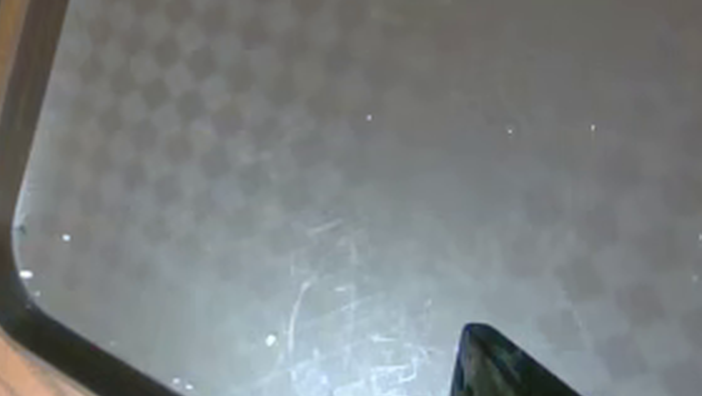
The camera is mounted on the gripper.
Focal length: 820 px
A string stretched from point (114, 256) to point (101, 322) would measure 2.9 centimetres.
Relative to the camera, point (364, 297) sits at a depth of 29.5 centimetres.
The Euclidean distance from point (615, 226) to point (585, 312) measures 2.8 centimetres.
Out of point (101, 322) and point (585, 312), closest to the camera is point (585, 312).
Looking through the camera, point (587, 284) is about 26.9 centimetres away.
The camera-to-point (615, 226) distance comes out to 26.4 centimetres.
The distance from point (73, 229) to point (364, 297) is 13.1 centimetres.
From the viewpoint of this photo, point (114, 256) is 33.3 centimetres away.
